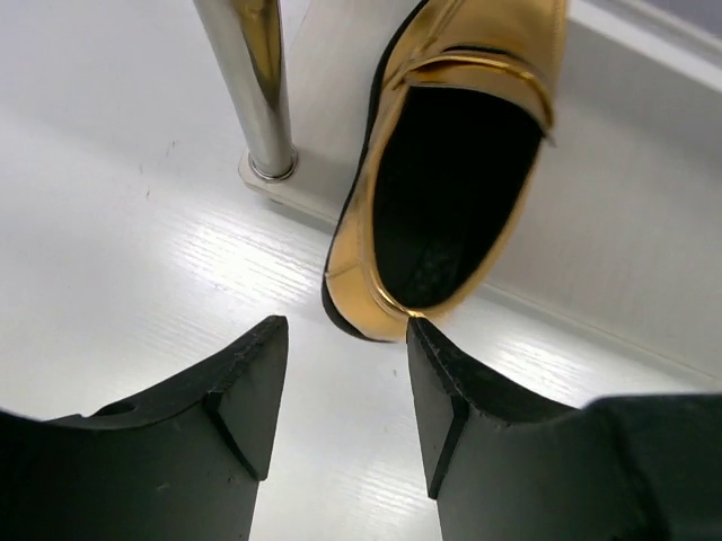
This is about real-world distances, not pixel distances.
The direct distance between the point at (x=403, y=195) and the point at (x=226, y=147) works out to 19.5 centimeters.
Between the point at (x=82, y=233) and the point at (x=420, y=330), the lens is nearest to the point at (x=420, y=330).
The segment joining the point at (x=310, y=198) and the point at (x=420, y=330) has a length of 17.2 centimeters.
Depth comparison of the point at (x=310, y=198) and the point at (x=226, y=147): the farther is the point at (x=226, y=147).
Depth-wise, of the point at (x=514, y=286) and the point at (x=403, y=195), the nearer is the point at (x=403, y=195).
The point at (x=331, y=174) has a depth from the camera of 28.0 centimeters.
